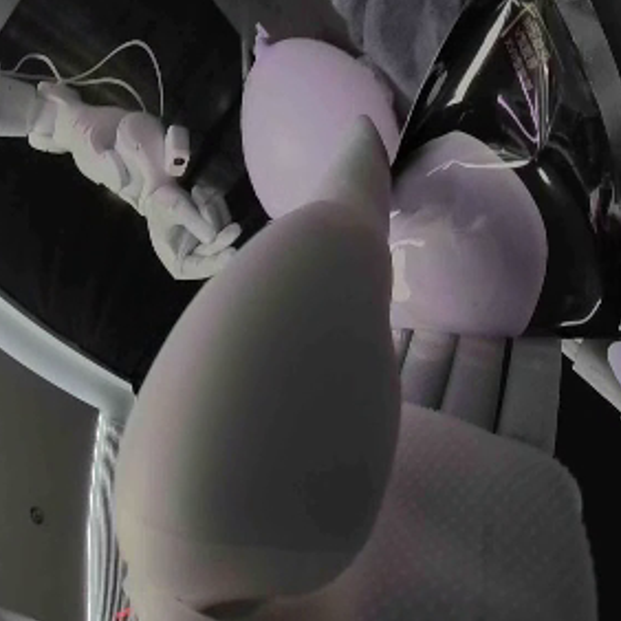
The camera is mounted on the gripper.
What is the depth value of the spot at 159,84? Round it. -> about 1.0m
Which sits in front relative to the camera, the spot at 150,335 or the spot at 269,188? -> the spot at 269,188
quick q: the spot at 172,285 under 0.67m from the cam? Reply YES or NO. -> NO
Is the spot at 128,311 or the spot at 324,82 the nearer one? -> the spot at 324,82
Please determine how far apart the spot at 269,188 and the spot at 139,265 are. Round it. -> about 1.4m
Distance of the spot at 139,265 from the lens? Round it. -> about 1.4m
